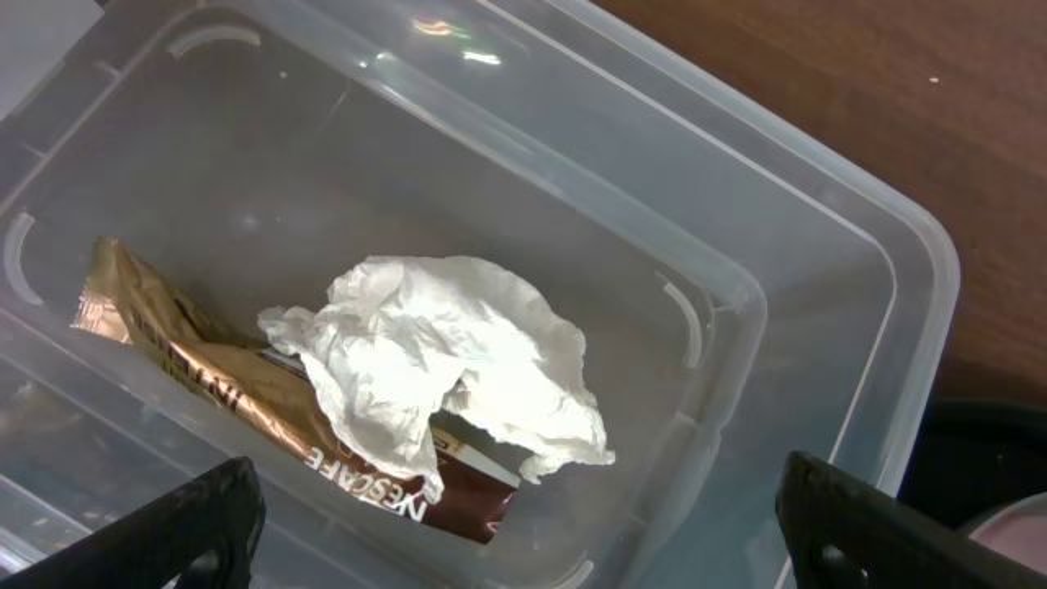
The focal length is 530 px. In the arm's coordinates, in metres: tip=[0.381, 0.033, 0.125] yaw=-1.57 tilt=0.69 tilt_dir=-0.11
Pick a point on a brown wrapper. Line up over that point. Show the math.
Brown wrapper: pixel (136, 311)
Going straight down, the gripper lands at: (495, 449)
Offset right in the image ≈ -0.129 m
Offset up in the image ≈ 0.046 m
Image right, in the arm's axes = (cos(yaw), sin(yaw)) = (cos(-1.57), sin(-1.57)) = (0.001, -1.000)
Image up, in the arm's axes = (-sin(yaw), cos(yaw)) = (1.000, 0.001)
Move = offset right × image right + offset up × image up = -0.129 × (0.001, -1.000) + 0.046 × (1.000, 0.001) = (0.046, 0.129) m
Goal = tip + move = (0.381, 0.033) + (0.046, 0.129) = (0.427, 0.162) m
Distance to move = √(0.046² + 0.129²) = 0.137 m
Lined up already (within 0.02 m)? 0.137 ≥ 0.02, so no
